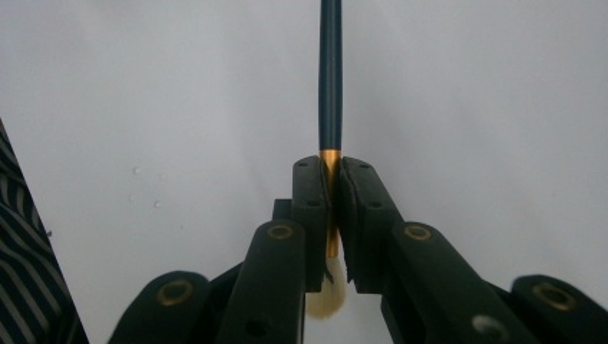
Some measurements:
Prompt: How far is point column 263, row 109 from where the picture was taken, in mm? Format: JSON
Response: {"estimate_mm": 172}

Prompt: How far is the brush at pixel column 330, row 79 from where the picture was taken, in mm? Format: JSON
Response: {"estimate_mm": 90}

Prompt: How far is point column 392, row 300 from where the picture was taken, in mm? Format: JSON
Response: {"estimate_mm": 71}

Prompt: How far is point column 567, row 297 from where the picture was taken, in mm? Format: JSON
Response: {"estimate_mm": 55}

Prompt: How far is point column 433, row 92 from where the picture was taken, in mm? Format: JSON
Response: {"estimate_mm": 173}

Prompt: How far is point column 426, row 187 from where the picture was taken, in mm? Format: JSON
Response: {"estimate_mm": 163}

